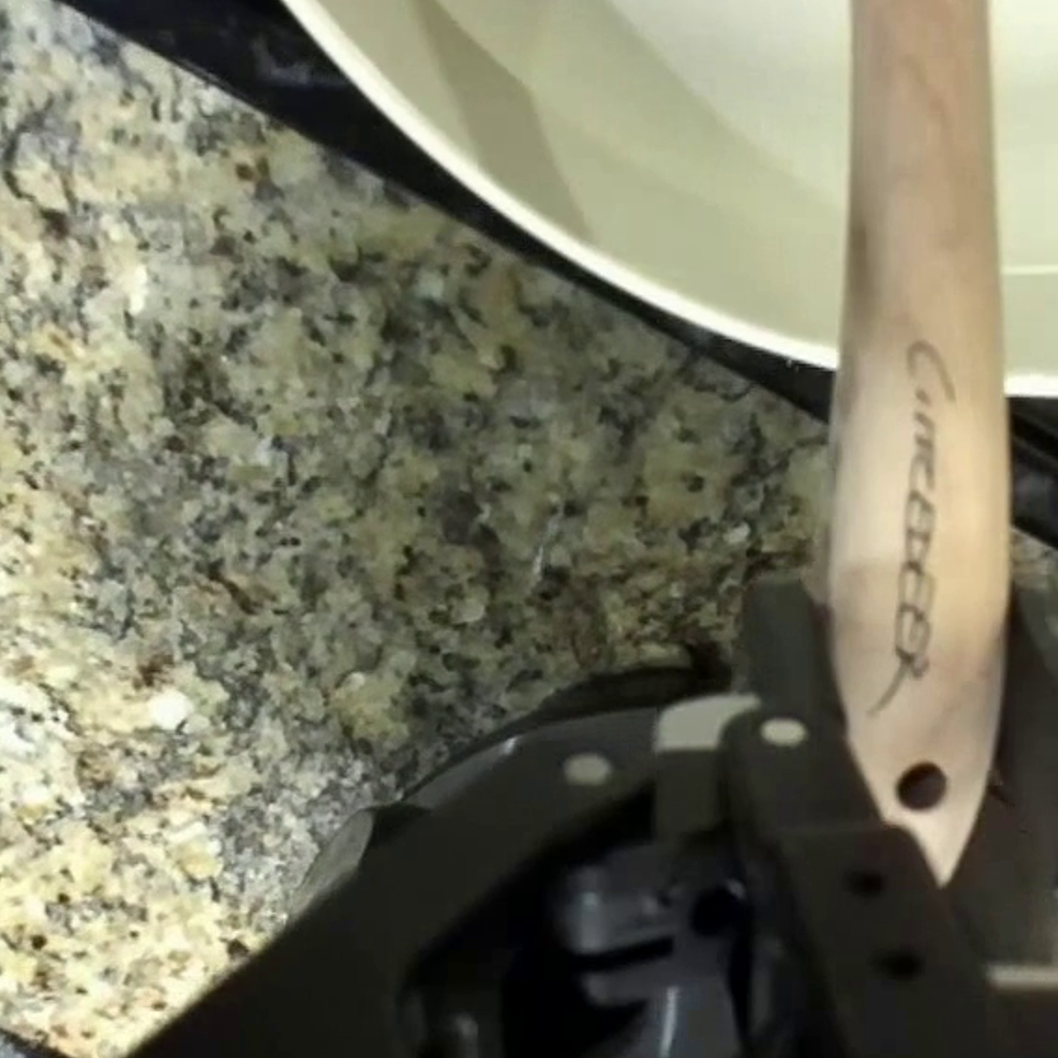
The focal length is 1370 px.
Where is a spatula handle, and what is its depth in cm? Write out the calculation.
Pixel: (924, 437)
Opposite edges: (836, 378), (1004, 378)
Apparent size = 1004 - 836 = 168 px
Physical size ≈ 2.0 cm
Distance from the camera = focal length × physical size / apparent size = 1370 × 2.0 / 168 = 16.3 cm
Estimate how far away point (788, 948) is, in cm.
9.2
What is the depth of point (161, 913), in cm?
47.5
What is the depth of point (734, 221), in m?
0.236
